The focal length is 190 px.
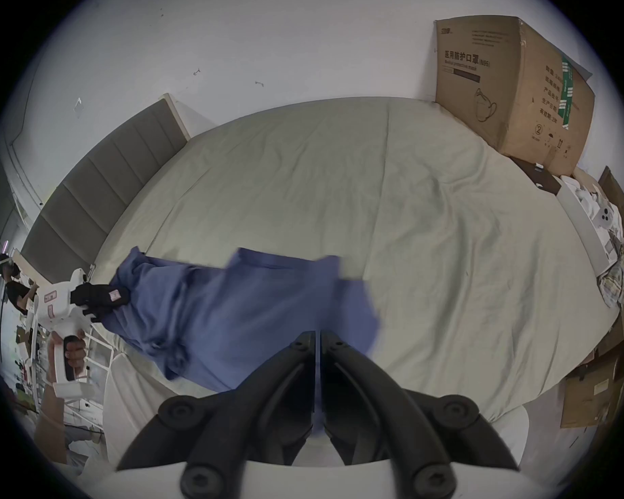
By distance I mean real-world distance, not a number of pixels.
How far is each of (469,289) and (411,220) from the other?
0.130 m

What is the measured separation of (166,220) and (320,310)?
1.470ft

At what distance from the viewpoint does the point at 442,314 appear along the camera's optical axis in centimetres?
17.9

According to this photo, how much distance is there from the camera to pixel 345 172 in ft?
1.162

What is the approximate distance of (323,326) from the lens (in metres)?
0.196

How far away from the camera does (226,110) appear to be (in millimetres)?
865

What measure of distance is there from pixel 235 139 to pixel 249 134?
0.192ft

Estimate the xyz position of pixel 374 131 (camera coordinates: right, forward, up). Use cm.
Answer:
(17.2, 45.7, 33.1)

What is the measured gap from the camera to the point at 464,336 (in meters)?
0.157

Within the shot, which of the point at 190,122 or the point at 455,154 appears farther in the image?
the point at 190,122

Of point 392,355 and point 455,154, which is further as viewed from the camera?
point 455,154

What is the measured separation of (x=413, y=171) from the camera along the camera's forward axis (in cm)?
32.7

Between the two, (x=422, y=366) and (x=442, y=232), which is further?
(x=442, y=232)

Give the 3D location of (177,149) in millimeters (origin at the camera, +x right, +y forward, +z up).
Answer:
(-818, 886, 610)

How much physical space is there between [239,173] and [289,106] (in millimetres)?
646

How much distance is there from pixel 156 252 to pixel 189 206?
0.450ft

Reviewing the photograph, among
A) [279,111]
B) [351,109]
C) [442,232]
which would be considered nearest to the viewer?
[442,232]

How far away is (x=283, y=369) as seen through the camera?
6.8 centimetres

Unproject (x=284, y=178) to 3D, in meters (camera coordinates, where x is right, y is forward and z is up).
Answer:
(-0.057, 0.378, 0.145)

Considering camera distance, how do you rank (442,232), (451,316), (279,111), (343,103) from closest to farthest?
(451,316) → (442,232) → (343,103) → (279,111)

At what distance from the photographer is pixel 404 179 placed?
31.5 centimetres

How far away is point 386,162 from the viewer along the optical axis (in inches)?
14.01

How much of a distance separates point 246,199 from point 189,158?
0.569 metres
